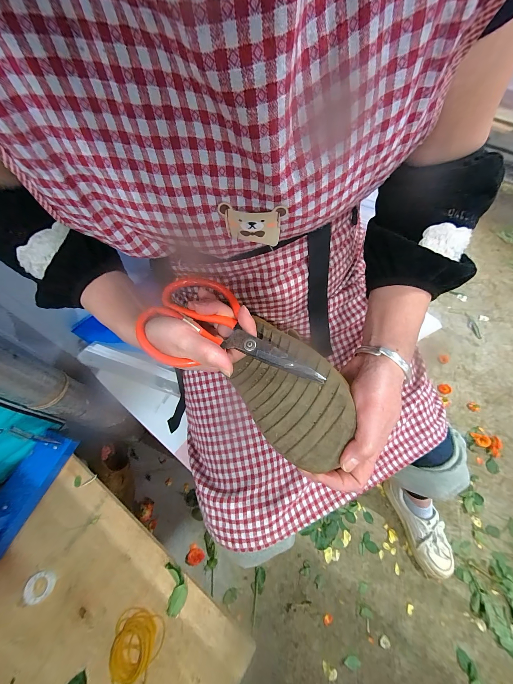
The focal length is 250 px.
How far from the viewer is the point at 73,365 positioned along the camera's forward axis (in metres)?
0.539

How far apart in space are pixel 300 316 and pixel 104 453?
68.3cm

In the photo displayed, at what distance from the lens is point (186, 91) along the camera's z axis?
12.0 cm

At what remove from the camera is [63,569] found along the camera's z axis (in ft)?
1.370

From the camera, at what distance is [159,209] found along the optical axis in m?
0.169

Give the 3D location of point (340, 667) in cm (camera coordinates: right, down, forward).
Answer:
(19.7, 76.0, 57.7)

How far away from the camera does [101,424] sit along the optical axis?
604 millimetres

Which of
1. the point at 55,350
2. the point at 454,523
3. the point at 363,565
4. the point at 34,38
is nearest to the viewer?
the point at 34,38

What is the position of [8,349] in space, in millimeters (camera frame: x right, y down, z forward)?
(-355, 10, 353)

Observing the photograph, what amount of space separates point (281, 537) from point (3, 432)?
1.545 feet

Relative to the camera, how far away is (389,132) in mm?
157

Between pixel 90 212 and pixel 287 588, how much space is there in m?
0.896

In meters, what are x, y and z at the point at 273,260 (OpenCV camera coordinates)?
(0.020, -0.093, 0.281)

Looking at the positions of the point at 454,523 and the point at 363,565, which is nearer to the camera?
the point at 363,565

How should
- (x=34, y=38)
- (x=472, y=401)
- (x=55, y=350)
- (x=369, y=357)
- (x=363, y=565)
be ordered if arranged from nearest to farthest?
(x=34, y=38), (x=369, y=357), (x=55, y=350), (x=363, y=565), (x=472, y=401)

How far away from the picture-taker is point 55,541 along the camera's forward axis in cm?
43.4

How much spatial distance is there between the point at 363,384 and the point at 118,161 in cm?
24.2

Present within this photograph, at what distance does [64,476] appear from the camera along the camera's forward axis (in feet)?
1.578

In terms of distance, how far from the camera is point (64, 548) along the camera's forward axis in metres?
0.431

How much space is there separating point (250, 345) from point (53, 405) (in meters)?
0.441

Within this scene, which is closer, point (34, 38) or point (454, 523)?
point (34, 38)

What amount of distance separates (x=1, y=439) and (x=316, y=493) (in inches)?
20.31

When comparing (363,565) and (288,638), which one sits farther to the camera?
(363,565)
